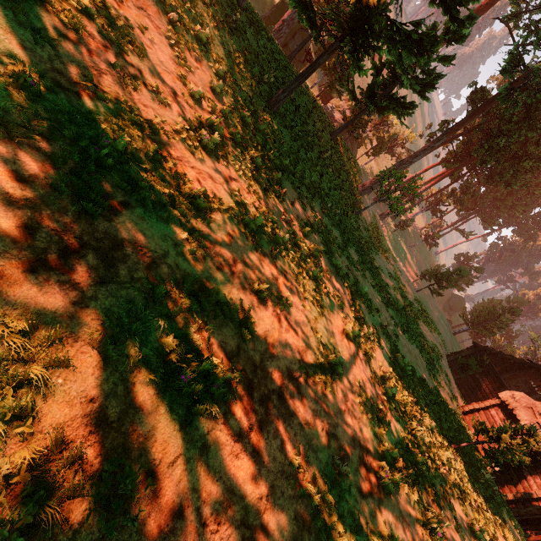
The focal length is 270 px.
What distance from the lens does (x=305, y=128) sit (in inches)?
778

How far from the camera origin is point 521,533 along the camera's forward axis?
1498 cm

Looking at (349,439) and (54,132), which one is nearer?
(54,132)

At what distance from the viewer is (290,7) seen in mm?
13102

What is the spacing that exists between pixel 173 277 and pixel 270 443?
11.4ft

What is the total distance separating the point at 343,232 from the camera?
1906 centimetres

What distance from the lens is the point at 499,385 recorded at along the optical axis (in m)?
25.0

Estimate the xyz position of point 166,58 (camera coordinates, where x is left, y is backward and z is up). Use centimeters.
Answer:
(348, -902, 706)

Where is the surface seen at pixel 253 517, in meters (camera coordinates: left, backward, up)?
(0.25, -3.97, -3.63)

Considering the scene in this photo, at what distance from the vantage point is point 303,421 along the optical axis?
589cm

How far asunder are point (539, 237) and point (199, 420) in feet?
301

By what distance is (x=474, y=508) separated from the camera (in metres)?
11.1

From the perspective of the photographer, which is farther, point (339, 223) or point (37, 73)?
point (339, 223)

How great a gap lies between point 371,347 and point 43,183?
37.9ft

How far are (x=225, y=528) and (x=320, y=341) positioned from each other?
17.2 feet

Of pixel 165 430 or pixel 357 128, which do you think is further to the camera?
pixel 357 128

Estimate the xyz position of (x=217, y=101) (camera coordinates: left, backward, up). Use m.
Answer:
(2.14, -10.95, 6.86)

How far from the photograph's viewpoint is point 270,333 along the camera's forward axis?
21.4 ft

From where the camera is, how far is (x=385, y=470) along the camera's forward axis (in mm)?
7398

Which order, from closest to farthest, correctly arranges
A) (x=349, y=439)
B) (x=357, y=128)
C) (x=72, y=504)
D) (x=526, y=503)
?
1. (x=72, y=504)
2. (x=349, y=439)
3. (x=526, y=503)
4. (x=357, y=128)

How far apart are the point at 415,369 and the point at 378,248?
577 inches

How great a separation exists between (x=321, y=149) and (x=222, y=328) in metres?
19.3

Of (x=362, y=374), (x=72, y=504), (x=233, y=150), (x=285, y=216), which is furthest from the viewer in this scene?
(x=285, y=216)
